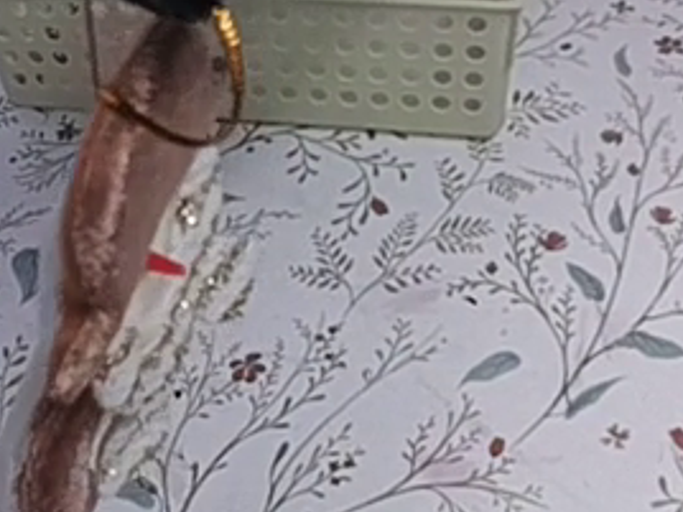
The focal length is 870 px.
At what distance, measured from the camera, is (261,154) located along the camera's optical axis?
421 millimetres

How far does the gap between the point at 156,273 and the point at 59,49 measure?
13.32 inches

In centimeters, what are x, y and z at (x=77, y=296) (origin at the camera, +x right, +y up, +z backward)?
(-3.4, -0.6, -10.9)

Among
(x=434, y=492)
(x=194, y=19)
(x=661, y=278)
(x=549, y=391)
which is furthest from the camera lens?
(x=661, y=278)

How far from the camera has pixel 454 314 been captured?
35.0 cm

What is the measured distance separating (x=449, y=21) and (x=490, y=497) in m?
0.20

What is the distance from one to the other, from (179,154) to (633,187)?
330mm

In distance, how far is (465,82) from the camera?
1.292ft

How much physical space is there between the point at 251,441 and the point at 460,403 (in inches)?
3.09

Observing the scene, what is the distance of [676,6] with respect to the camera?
50.2cm

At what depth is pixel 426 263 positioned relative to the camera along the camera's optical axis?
1.214 feet

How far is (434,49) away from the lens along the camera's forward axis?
38.0cm

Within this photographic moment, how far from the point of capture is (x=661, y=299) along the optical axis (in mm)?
351

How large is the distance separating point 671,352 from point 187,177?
0.900 ft

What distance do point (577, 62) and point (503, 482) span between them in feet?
0.86

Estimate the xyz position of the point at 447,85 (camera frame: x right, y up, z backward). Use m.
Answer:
(0.049, 0.078, -0.395)

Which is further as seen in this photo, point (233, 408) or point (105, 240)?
point (233, 408)

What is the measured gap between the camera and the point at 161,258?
0.11 m

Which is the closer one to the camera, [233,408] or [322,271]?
[233,408]

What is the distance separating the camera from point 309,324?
35.0 cm

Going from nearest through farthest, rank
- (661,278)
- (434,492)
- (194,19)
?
(194,19), (434,492), (661,278)

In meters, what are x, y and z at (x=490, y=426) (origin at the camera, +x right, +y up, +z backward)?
(0.055, -0.063, -0.315)

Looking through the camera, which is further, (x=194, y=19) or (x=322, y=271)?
(x=322, y=271)
